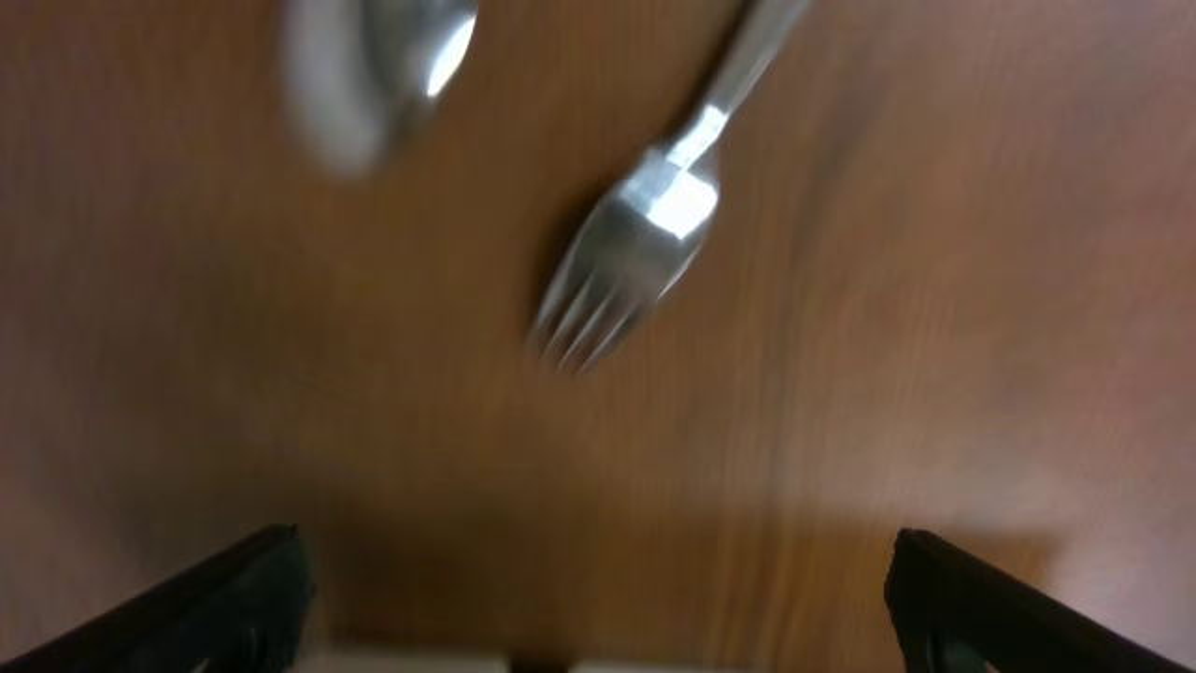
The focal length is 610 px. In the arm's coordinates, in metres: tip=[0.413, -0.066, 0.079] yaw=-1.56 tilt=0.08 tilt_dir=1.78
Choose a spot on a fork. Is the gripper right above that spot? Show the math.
Fork: pixel (641, 236)
Spot straight below the gripper: (619, 327)
Gap right in the picture ≈ 0.005 m
Gap up in the picture ≈ 0.026 m
Picture right, in the arm's axes = (cos(yaw), sin(yaw)) = (cos(-1.56), sin(-1.56)) = (0.011, -1.000)
Picture up, in the arm's axes = (-sin(yaw), cos(yaw)) = (1.000, 0.011)
Move = gap right × picture right + gap up × picture up = 0.005 × (0.011, -1.000) + 0.026 × (1.000, 0.011) = (0.026, -0.005) m
Goal = tip + move = (0.413, -0.066) + (0.026, -0.005) = (0.439, -0.071) m
Distance to move = √(0.026² + (-0.005)²) = 0.026 m
Lined up (within 0.02 m)? 0.026 ≥ 0.02, so no
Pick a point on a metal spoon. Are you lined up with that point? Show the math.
Metal spoon: pixel (370, 49)
Spot straight below the gripper: (619, 327)
Gap right in the picture ≈ -0.061 m
Gap up in the picture ≈ 0.071 m
Picture right, in the arm's axes = (cos(yaw), sin(yaw)) = (cos(-1.56), sin(-1.56)) = (0.011, -1.000)
Picture up, in the arm's axes = (-sin(yaw), cos(yaw)) = (1.000, 0.011)
Move = gap right × picture right + gap up × picture up = -0.061 × (0.011, -1.000) + 0.071 × (1.000, 0.011) = (0.070, 0.062) m
Goal = tip + move = (0.413, -0.066) + (0.070, 0.062) = (0.483, -0.004) m
Distance to move = √(0.070² + 0.062²) = 0.094 m
Lined up (within 0.02 m)? 0.094 ≥ 0.02, so no
